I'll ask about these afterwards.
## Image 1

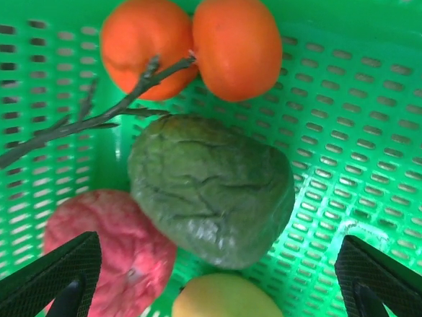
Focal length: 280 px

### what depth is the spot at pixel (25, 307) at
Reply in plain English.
I'd estimate 0.064 m.

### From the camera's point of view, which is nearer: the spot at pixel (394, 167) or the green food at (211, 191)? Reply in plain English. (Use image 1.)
It's the green food at (211, 191).

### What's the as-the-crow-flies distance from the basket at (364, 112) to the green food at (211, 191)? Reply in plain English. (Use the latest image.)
Roughly 0.076 m.

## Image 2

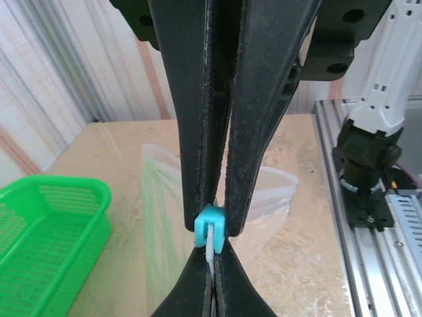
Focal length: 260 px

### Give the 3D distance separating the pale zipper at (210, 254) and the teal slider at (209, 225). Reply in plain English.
Estimated: 0.008 m.

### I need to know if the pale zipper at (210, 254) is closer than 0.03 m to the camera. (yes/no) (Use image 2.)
no

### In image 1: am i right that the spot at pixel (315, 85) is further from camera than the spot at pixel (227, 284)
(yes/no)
no

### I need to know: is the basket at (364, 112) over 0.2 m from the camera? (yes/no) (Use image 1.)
no

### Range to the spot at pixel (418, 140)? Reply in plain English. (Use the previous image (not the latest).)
Roughly 0.117 m.

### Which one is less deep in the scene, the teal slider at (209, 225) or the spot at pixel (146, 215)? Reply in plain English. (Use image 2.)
Going with the teal slider at (209, 225).

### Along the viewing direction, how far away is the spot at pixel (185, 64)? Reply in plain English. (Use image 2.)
The depth is 0.072 m.

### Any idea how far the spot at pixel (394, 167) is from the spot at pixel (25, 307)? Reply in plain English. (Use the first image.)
That's roughly 0.140 m.

